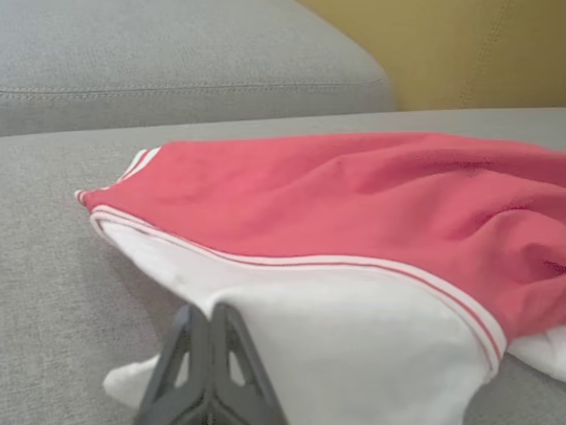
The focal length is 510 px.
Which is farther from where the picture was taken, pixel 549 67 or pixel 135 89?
pixel 549 67

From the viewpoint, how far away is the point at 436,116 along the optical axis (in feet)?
1.73

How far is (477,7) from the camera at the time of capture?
0.68 metres

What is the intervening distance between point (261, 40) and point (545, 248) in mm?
480

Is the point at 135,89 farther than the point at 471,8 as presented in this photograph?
No

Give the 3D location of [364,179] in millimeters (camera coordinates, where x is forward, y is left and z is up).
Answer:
(293, -43, 17)

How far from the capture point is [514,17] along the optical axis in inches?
26.42

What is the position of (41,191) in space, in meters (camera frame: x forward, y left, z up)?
(0.286, 0.141, 0.014)

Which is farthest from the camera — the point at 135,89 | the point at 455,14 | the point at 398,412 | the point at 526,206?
the point at 455,14

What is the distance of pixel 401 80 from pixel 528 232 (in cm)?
54.2

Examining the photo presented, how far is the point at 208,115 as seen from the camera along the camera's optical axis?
58.0 centimetres

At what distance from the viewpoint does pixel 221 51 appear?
24.23 inches

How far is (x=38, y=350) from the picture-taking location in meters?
0.19

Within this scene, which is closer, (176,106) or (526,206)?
(526,206)

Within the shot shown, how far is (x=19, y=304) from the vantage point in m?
0.21

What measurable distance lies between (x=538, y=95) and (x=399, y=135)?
0.51 metres

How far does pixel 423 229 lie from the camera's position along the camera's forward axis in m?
0.27

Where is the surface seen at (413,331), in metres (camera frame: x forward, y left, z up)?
(0.152, -0.037, -0.035)

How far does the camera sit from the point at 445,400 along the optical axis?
0.16 m

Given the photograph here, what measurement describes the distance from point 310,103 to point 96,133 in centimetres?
32.9

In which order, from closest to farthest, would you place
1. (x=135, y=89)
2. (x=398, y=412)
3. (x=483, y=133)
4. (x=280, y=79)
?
(x=398, y=412), (x=483, y=133), (x=135, y=89), (x=280, y=79)

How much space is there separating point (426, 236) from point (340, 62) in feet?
1.56

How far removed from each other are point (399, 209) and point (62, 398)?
0.18 metres
